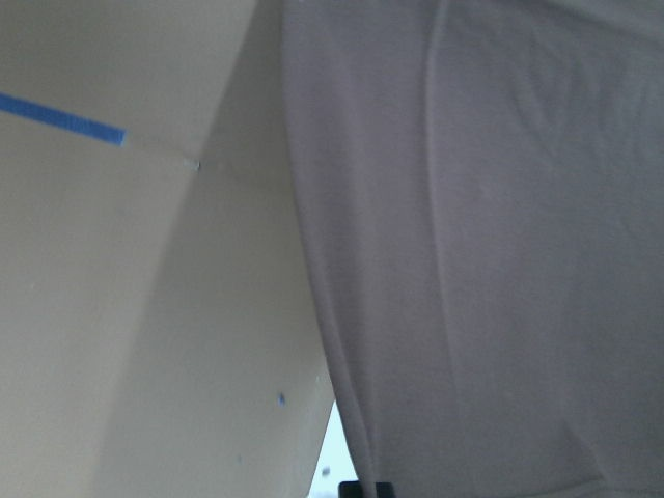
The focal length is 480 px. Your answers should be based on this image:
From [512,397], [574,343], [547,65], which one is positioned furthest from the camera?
[547,65]

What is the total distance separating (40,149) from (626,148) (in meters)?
0.410

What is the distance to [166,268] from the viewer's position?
327 mm

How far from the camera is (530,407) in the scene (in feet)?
1.024

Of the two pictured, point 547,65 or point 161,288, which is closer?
point 161,288

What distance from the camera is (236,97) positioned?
32.8 centimetres

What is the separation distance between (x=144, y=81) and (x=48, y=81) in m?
0.059

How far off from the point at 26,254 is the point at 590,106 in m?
0.408

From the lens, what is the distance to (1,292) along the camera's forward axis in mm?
308

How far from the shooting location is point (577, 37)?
35.8cm

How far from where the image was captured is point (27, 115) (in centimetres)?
30.4

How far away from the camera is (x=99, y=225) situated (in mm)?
316

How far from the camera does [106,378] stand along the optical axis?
32.3cm

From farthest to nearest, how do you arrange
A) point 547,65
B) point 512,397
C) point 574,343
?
point 547,65, point 574,343, point 512,397

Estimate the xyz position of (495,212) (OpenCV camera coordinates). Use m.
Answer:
(0.112, -0.027, 0.332)

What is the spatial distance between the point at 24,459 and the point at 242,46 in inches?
12.21

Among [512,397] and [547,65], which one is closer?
[512,397]

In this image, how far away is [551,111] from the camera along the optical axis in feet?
1.155

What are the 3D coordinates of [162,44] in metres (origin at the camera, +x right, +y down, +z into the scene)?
(-0.112, -0.137, 0.319)

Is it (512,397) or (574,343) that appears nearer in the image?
(512,397)

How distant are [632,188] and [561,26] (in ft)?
0.429

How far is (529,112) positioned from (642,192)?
10.6 centimetres

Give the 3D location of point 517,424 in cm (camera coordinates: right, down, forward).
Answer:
(11.7, 11.0, 30.6)
